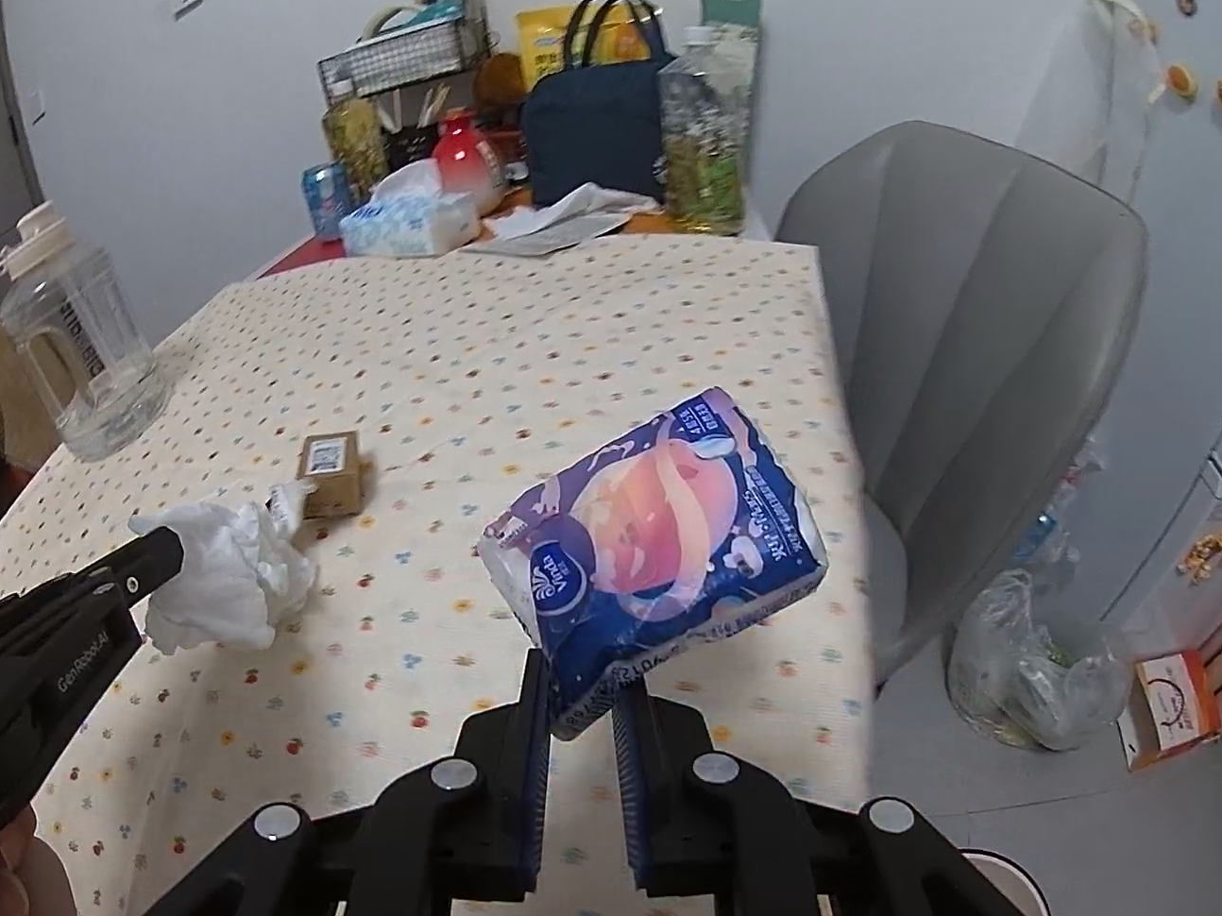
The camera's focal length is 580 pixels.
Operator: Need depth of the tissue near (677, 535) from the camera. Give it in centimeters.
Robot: about 10.2 cm
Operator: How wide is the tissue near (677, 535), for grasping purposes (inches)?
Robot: about 2.3 in
